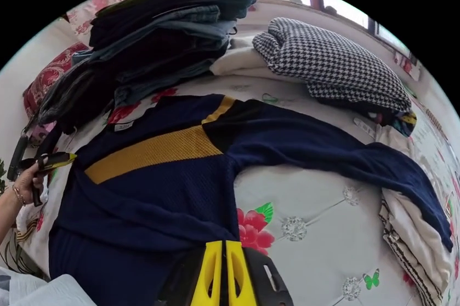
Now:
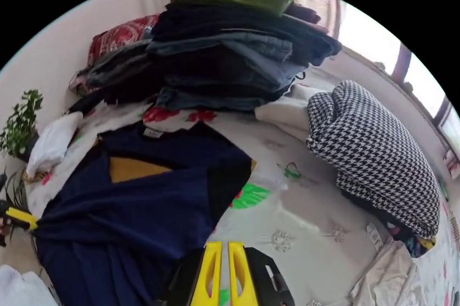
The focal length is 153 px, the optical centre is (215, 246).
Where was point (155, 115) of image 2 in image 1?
[119, 114]
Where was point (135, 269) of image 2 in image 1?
[164, 230]
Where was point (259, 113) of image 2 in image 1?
[215, 69]
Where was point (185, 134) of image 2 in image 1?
[154, 111]
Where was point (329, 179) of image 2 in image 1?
[303, 94]
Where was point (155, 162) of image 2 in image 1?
[138, 141]
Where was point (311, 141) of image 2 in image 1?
[272, 65]
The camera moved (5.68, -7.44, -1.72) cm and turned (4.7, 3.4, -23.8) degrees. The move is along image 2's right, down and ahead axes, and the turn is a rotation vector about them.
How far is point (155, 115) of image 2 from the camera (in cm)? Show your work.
Match in image 1: (119, 114)
Lens distortion: too large to triangulate
Depth ≈ 38.4 cm
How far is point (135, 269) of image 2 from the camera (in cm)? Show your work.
Match in image 1: (164, 230)
Lens distortion: too large to triangulate
Depth ≈ 23.4 cm
